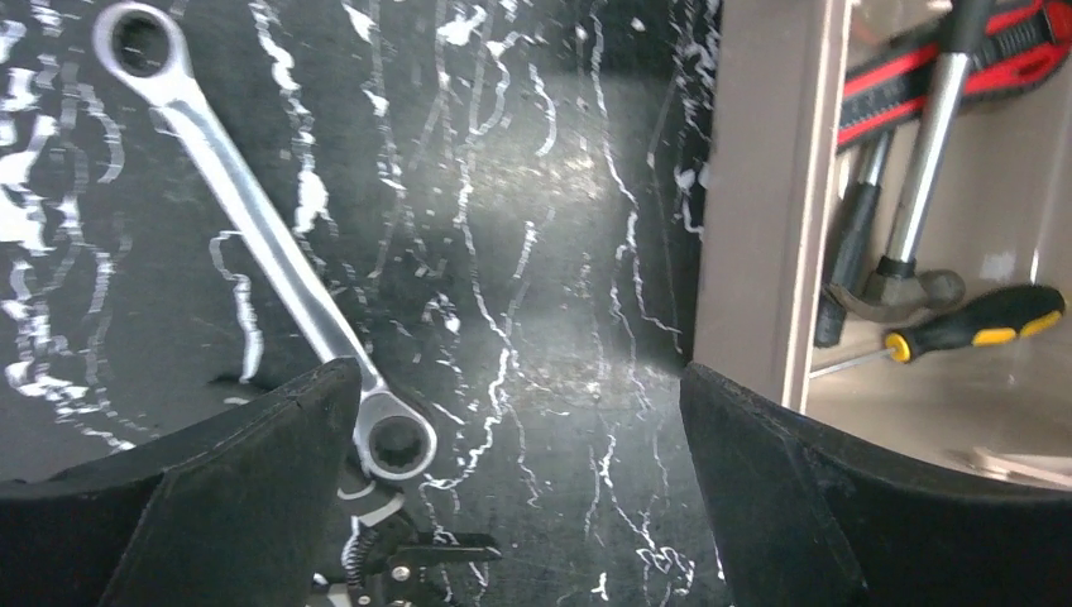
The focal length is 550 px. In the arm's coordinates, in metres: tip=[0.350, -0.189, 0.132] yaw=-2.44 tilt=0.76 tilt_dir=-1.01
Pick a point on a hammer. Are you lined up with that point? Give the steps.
Hammer: at (905, 286)
Going straight down, the gripper lands at: (490, 315)
Offset right in the picture ≈ 0.191 m
Offset up in the picture ≈ 0.015 m
Picture right, in the arm's axes = (cos(yaw), sin(yaw)) = (cos(-2.44), sin(-2.44)) = (-0.764, -0.645)
Picture up, in the arm's axes = (-sin(yaw), cos(yaw)) = (0.645, -0.764)
Move = offset right · picture right + offset up · picture up = 0.191 · (-0.764, -0.645) + 0.015 · (0.645, -0.764) = (-0.136, -0.135) m
Target = tip + move = (0.350, -0.189) + (-0.136, -0.135) = (0.214, -0.324) m
Distance to move = √((-0.136)² + (-0.135)²) = 0.192 m
Lined up (within 0.02 m)? 0.192 ≥ 0.02, so no
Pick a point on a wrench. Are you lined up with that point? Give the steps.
Wrench: at (267, 245)
Going straight down, the gripper lands at: (490, 315)
Offset right in the picture ≈ -0.099 m
Offset up in the picture ≈ 0.034 m
Picture right, in the arm's axes = (cos(yaw), sin(yaw)) = (cos(-2.44), sin(-2.44)) = (-0.764, -0.645)
Picture up, in the arm's axes = (-sin(yaw), cos(yaw)) = (0.645, -0.764)
Move = offset right · picture right + offset up · picture up = -0.099 · (-0.764, -0.645) + 0.034 · (0.645, -0.764) = (0.098, 0.038) m
Target = tip + move = (0.350, -0.189) + (0.098, 0.038) = (0.448, -0.151) m
Distance to move = √(0.098² + 0.038²) = 0.105 m
Lined up (within 0.02 m)? 0.105 ≥ 0.02, so no
